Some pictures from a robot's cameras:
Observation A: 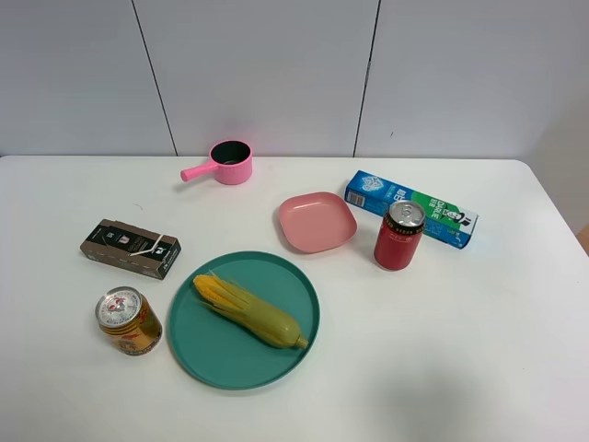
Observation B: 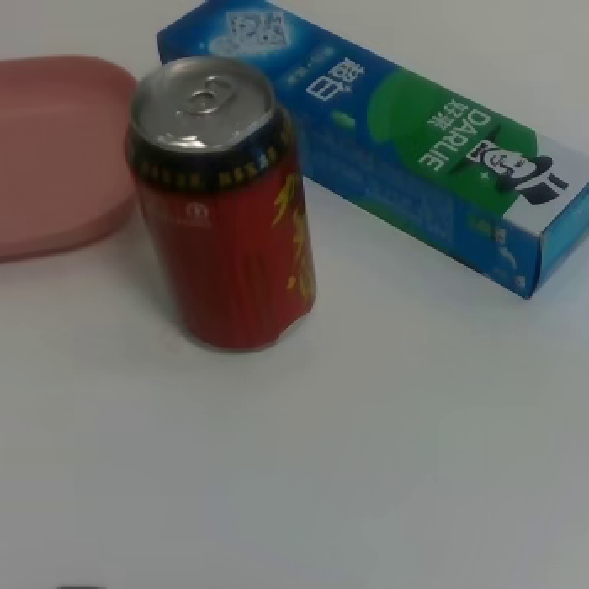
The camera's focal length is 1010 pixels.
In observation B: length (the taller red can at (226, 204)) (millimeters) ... 125
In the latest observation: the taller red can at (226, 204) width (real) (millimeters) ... 65
